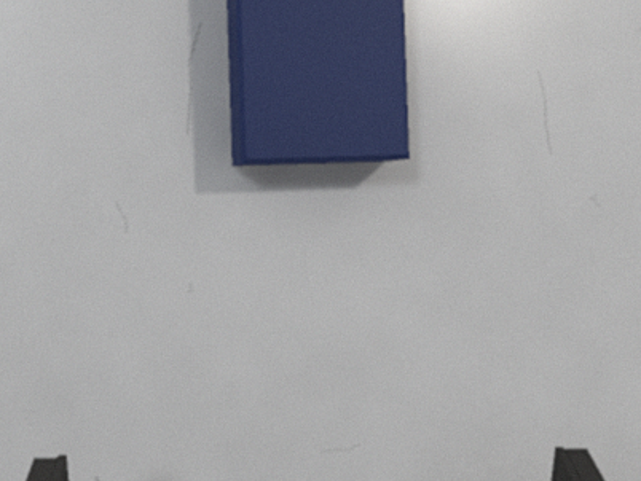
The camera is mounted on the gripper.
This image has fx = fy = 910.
the block near [316, 50] range from camera: 206 mm
the spot at [496, 480] range from camera: 243 mm
the spot at [16, 51] range from camera: 212 mm
the spot at [496, 32] range from camera: 237 mm
